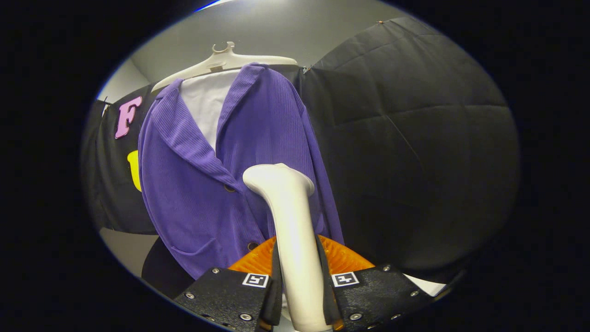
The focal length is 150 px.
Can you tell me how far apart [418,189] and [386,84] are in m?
0.481

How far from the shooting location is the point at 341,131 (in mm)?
752

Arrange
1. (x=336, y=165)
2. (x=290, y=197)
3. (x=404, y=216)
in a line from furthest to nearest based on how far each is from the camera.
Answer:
(x=336, y=165), (x=404, y=216), (x=290, y=197)

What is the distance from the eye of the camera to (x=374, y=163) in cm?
57.9

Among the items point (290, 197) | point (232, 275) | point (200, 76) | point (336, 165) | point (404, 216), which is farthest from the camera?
point (336, 165)

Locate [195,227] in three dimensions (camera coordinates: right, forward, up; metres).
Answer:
(-0.168, 0.188, -0.104)

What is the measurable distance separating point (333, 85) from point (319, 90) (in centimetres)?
15.8

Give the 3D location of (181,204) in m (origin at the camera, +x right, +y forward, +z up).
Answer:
(-0.187, 0.182, -0.060)

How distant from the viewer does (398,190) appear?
1.589ft

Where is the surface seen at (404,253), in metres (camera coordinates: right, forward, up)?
(0.452, 0.432, -0.402)

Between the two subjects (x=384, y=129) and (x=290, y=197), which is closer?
(x=290, y=197)

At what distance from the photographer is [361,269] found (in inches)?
2.80

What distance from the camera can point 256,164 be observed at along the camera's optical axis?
0.202 meters

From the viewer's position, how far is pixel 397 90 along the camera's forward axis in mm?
399

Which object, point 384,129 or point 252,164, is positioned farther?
point 384,129

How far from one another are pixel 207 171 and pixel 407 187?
1.935 feet

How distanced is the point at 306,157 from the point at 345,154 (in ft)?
1.889

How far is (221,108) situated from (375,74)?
65.0 centimetres

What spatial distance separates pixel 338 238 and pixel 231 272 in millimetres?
219

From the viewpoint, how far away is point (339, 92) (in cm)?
70.3

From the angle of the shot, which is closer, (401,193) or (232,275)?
(232,275)

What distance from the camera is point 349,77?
60.3cm

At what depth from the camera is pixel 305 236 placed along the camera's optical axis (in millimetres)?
113
